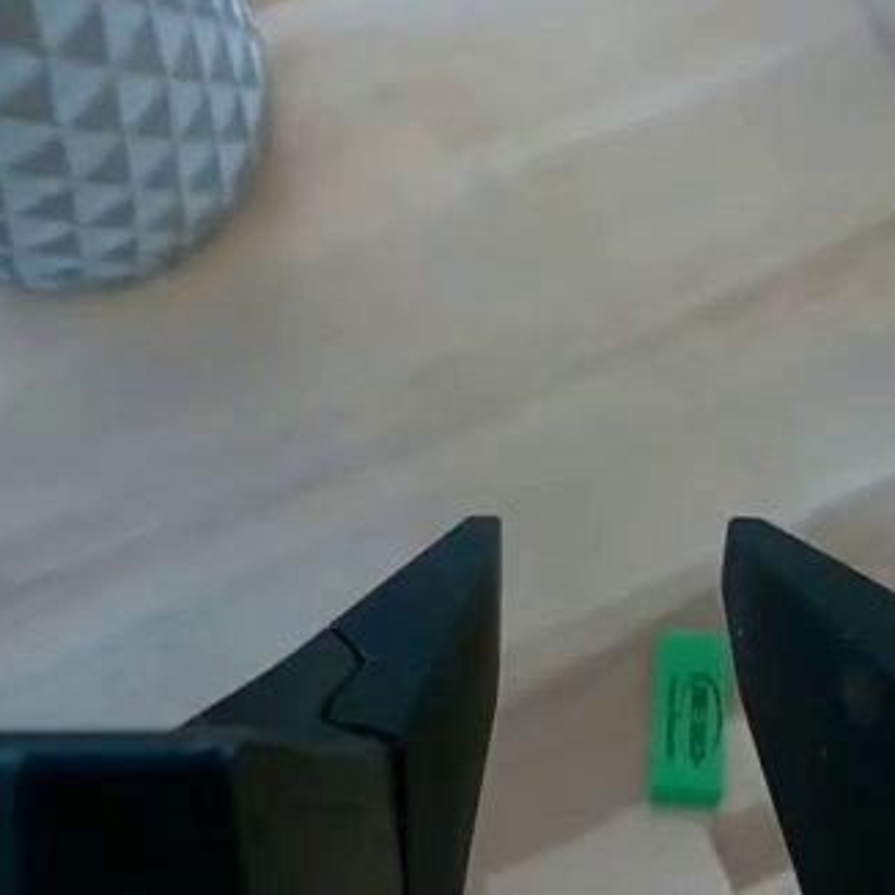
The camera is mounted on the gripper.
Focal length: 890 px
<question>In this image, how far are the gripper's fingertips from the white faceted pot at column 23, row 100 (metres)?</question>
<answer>Around 0.161 meters, I'd say.</answer>
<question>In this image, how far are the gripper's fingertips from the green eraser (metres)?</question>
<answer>Around 0.159 meters, I'd say.</answer>
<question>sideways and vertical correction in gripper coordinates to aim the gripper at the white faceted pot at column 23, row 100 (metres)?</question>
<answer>It's 0.118 meters to the left and 0.053 meters up.</answer>
